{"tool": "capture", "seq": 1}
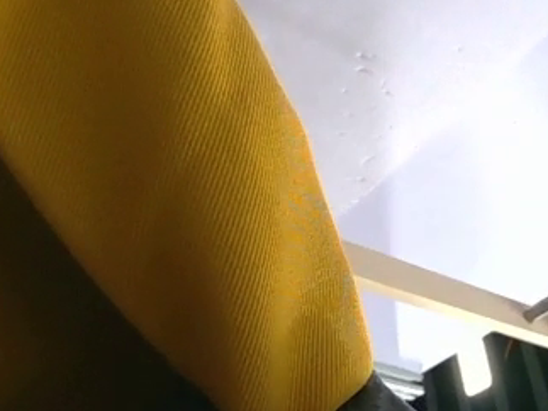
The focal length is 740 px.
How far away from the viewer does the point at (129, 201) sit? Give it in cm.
Looks like 10.2 cm.
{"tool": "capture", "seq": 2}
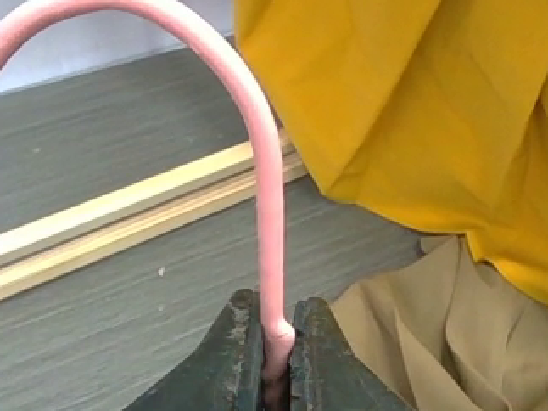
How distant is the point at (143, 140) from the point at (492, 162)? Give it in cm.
roughly 25.6 cm
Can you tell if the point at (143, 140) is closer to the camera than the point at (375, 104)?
No
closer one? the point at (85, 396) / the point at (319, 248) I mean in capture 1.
The point at (319, 248), I think.
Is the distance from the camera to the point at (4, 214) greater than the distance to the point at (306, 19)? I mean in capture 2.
Yes
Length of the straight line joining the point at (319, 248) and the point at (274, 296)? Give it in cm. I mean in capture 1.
Around 1.1 cm, point to point.
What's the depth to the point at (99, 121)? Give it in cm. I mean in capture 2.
It's 55.0 cm away.
